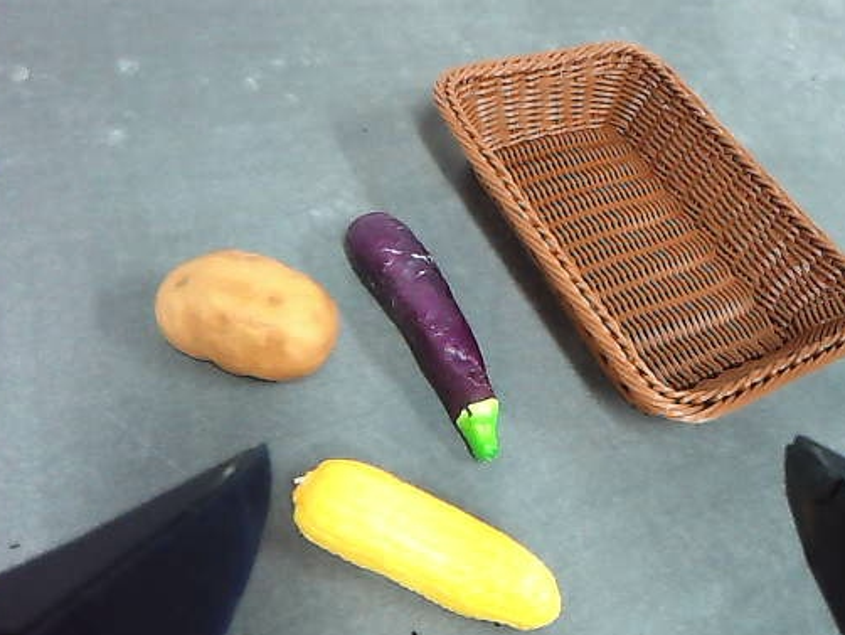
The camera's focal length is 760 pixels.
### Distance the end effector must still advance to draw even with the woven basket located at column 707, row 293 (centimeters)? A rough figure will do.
39 cm

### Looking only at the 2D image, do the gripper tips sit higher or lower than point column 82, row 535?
Higher

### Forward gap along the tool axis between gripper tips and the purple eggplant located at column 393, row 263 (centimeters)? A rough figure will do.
31 cm

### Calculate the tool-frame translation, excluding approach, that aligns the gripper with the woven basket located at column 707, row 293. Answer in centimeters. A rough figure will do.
12 cm to the right, then 10 cm down

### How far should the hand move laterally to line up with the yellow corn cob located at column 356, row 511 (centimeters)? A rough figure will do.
8 cm to the left

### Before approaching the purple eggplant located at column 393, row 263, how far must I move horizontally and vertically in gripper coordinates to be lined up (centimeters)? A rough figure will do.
8 cm to the left, then 6 cm down

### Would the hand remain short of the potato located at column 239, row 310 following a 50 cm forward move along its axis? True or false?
False

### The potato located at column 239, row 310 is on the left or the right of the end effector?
Left

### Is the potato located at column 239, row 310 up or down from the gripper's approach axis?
Down

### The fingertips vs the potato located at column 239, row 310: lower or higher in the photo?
Lower

